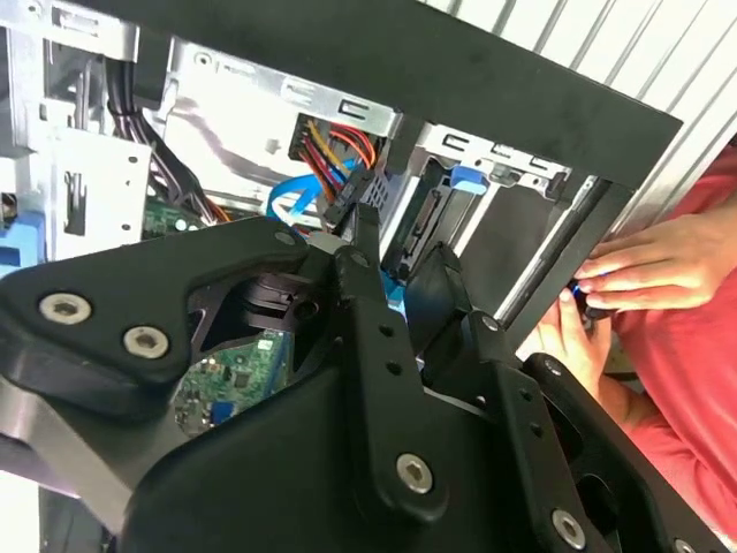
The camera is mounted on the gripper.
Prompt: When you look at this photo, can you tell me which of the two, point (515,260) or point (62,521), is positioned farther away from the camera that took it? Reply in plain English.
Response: Measured from the camera, the farther of point (515,260) and point (62,521) is point (62,521).

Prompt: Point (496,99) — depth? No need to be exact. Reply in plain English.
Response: The z-distance from the camera to point (496,99) is 18 cm.

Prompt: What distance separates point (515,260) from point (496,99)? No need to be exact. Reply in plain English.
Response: The segment joining point (515,260) and point (496,99) has a length of 12 cm.

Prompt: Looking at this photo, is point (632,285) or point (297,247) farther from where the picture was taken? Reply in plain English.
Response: Of point (632,285) and point (297,247), the one sitting further away is point (632,285).

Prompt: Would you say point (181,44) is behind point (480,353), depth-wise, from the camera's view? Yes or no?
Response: Yes.

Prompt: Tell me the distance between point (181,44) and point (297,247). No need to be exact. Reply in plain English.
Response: The actual distance between point (181,44) and point (297,247) is close to 9 cm.

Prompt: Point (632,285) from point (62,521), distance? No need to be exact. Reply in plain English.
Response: Taking depth into account, point (632,285) and point (62,521) are 54 cm apart.

